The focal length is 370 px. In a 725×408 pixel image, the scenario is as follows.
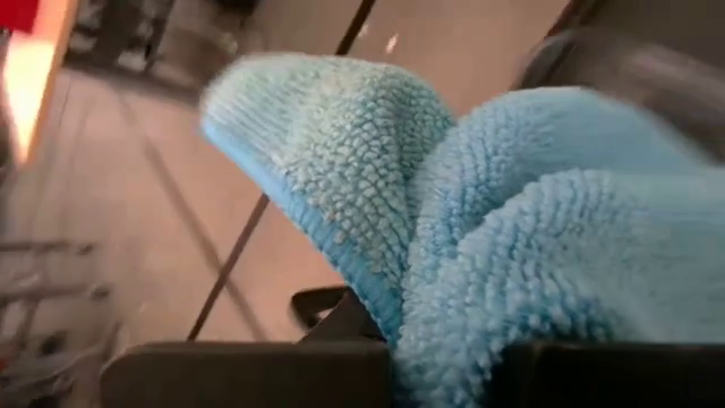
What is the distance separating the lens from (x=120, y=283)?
275.4 centimetres

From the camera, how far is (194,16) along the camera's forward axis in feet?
6.809

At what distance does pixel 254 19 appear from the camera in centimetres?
198.1

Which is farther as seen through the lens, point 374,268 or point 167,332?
point 167,332

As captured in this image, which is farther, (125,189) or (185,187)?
(125,189)

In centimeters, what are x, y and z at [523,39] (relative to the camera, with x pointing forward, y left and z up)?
(114.4, -49.7, 53.0)

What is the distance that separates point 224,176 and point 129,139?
134.2 cm

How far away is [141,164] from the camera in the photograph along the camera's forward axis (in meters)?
2.680

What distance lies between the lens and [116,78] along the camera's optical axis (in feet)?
5.328

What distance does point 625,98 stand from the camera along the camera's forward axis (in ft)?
0.912

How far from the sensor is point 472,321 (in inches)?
2.48

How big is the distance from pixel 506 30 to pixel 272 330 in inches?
61.77

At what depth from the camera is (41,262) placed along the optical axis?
280.9 cm

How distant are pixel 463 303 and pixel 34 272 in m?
3.663

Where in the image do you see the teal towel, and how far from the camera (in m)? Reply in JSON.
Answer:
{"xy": [454, 329], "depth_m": 0.062}

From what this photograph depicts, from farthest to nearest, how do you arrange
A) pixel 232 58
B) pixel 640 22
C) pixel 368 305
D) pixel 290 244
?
pixel 232 58 → pixel 290 244 → pixel 640 22 → pixel 368 305

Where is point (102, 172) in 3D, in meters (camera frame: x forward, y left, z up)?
(3.104, 2.247, 0.299)

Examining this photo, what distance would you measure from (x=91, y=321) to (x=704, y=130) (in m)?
3.857
